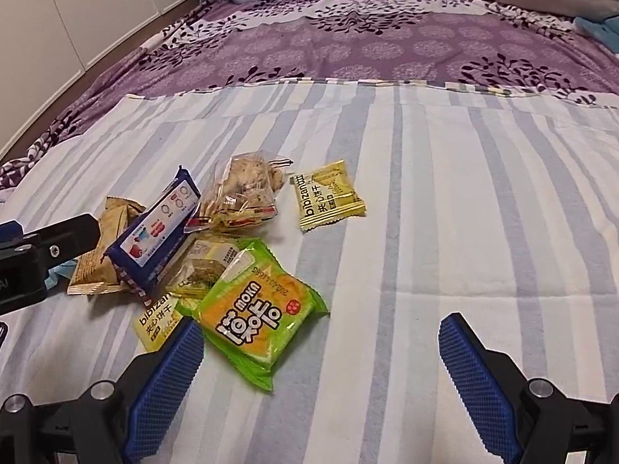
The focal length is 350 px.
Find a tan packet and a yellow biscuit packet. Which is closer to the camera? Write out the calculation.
Tan packet: pixel (94, 277), depth: about 23.7 cm
Yellow biscuit packet: pixel (327, 196), depth: about 28.4 cm
Compare the depths: 23.7 < 28.4
Closer to the camera: tan packet
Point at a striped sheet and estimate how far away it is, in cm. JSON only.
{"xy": [538, 216], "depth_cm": 25.3}
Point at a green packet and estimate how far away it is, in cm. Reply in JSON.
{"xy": [253, 312], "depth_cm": 20.4}
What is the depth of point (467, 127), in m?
0.364
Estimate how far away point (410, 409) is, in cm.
17.6
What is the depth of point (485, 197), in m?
0.278
